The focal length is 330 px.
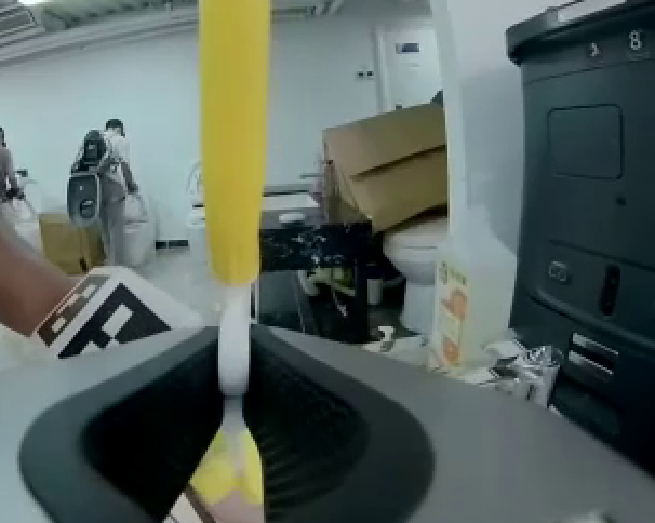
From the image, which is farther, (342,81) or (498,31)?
(342,81)

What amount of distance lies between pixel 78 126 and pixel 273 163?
2.329 meters

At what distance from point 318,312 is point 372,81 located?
282.0 centimetres

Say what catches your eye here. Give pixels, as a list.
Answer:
- brush [236, 63]

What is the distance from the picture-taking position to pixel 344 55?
3163 millimetres

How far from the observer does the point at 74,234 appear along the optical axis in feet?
8.276

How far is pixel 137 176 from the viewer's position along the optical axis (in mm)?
3115

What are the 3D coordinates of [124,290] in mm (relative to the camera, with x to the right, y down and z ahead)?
(-107, 21, 157)

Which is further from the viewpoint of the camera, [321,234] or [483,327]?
[321,234]

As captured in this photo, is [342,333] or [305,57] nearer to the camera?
[342,333]

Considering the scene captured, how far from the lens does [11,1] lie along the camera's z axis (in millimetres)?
1482

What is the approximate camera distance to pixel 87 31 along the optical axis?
7.520 feet

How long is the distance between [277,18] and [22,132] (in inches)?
134.16

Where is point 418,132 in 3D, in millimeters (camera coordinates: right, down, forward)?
(395, -513, 1309)

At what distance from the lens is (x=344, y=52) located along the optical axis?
315.5 cm

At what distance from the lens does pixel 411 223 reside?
53.31 inches

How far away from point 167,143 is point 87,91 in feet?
3.853

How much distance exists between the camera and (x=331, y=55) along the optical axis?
3140mm
